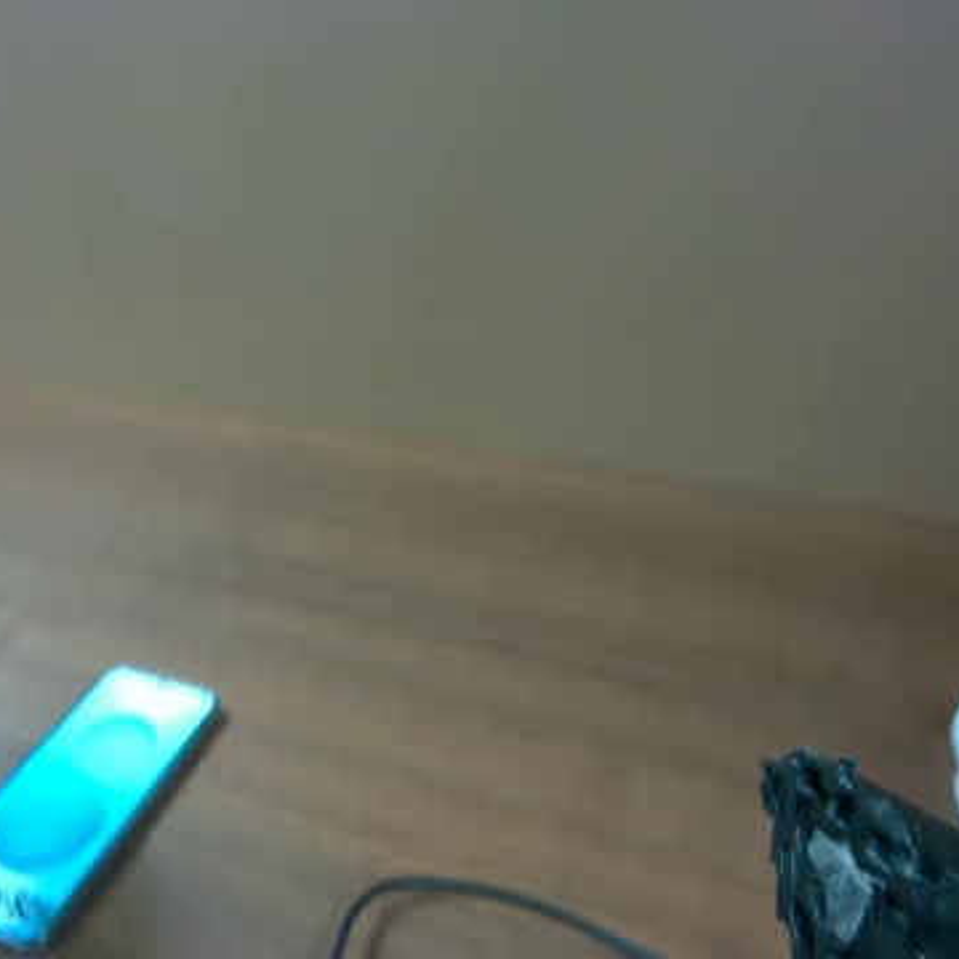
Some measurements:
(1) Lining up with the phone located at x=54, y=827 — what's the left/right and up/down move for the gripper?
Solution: left: 135 millimeters; down: 222 millimeters
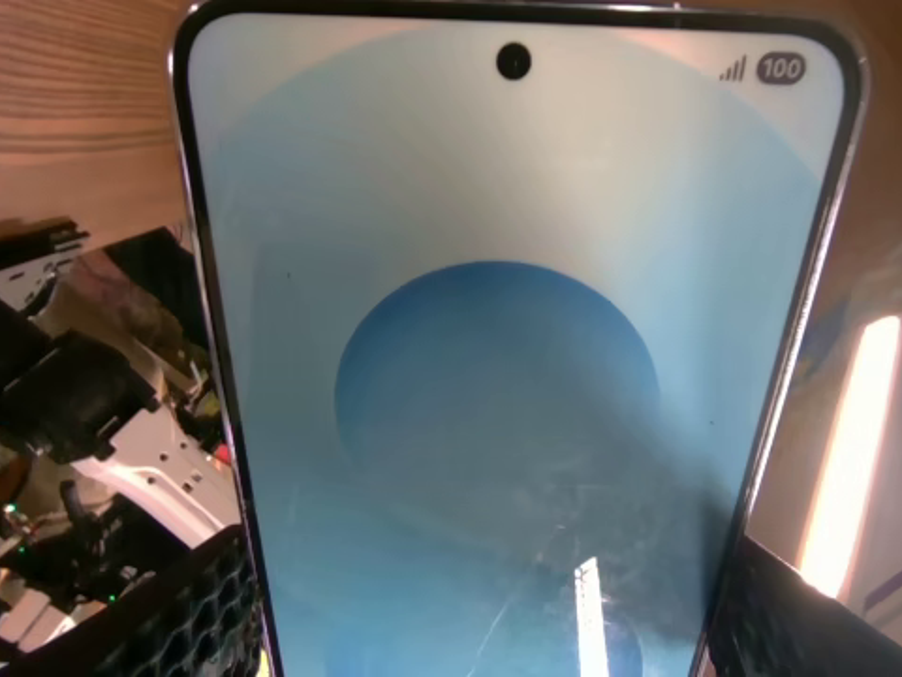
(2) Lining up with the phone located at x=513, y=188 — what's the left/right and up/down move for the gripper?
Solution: right: 3 millimeters; up: 57 millimeters
